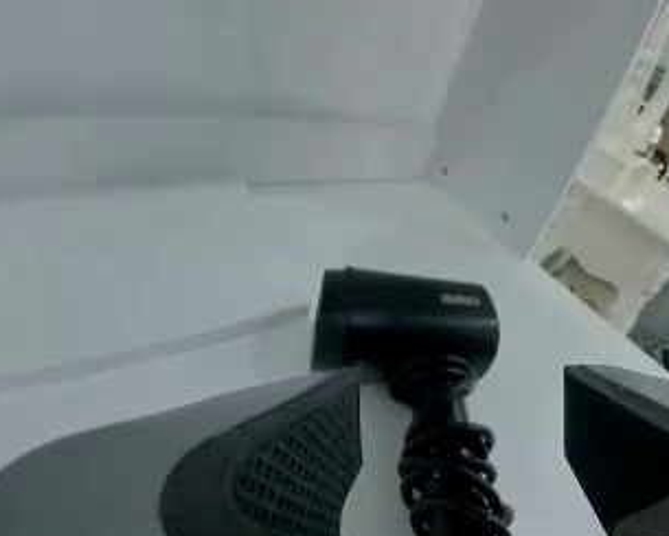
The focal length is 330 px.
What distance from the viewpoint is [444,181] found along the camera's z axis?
1.554ft

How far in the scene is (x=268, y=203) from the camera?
15.23 inches

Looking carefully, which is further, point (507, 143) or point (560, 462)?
point (507, 143)

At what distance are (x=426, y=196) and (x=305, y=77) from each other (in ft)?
0.778

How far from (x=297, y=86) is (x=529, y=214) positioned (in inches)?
12.65

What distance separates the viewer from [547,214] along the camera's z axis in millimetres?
334

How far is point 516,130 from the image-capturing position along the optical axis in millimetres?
342

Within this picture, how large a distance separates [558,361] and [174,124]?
1.476 ft

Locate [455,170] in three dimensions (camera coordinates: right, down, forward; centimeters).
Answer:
(17.2, -14.3, 44.9)

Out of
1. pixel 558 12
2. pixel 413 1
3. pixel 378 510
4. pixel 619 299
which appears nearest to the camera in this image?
pixel 378 510

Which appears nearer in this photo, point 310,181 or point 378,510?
point 378,510

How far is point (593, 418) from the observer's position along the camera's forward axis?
6.0 cm

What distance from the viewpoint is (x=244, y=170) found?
1.283 ft

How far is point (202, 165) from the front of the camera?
36.6cm

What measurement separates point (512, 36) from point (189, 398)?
0.490 metres

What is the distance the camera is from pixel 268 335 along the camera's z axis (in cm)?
26.6

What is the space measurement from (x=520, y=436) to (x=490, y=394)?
42 mm

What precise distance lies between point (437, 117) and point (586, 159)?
243 mm

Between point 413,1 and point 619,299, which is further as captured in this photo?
point 619,299

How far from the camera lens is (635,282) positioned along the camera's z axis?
0.675 meters

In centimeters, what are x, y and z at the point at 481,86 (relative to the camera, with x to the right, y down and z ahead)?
(18.6, -24.4, 37.1)

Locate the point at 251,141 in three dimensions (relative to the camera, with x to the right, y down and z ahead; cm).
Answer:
(-9.9, -13.8, 37.3)

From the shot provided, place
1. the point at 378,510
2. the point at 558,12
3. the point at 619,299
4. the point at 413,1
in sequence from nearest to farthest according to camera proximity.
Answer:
the point at 378,510 → the point at 558,12 → the point at 413,1 → the point at 619,299
